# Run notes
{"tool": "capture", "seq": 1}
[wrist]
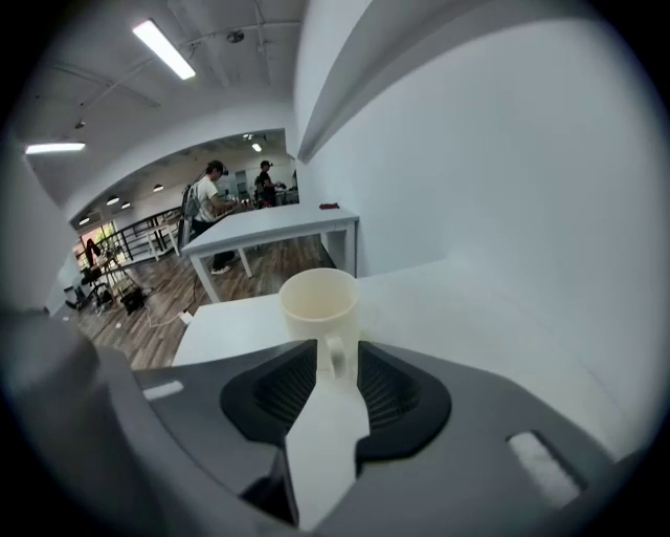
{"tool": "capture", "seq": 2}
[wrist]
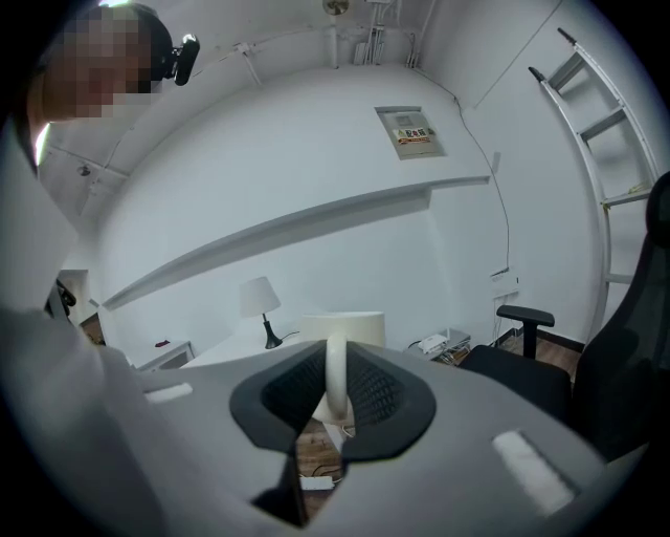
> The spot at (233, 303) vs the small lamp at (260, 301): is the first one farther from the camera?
Yes
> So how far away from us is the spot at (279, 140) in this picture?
Approximately 37.0 inches
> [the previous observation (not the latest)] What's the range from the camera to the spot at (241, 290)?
Approximately 58.2 inches
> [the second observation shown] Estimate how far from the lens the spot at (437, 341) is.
Approximately 33.7 inches
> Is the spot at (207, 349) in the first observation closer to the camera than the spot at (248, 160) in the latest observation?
Yes
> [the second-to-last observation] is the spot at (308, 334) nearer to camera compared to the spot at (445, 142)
Yes
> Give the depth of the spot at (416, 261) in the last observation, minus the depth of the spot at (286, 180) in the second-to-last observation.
-104.3 inches
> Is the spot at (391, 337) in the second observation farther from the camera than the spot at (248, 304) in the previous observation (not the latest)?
Yes
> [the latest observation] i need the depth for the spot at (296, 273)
Approximately 41.4 inches
